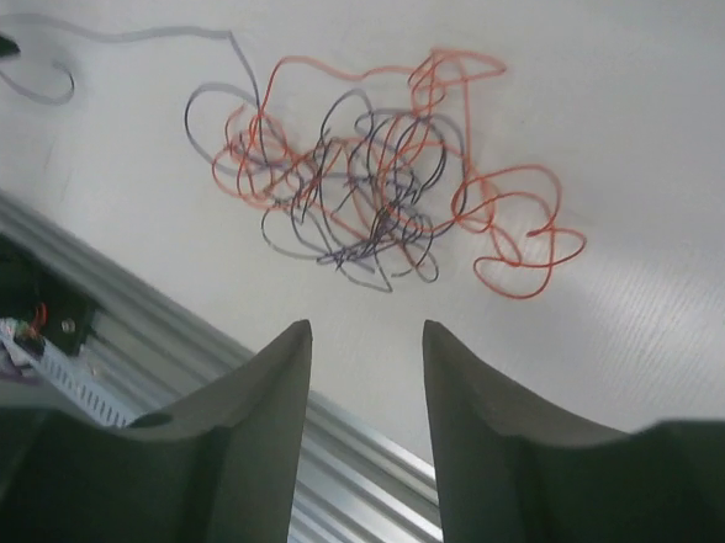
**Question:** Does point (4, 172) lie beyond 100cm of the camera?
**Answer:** no

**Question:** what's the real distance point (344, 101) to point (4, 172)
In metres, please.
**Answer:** approx 0.445m

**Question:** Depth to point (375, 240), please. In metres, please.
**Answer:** It's about 0.390m away.

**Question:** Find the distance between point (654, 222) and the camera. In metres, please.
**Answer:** I'd say 0.317m.

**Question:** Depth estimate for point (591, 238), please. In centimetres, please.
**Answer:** Close to 33.2cm.

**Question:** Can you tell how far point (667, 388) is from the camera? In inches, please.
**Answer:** Somewhere near 12.4in.

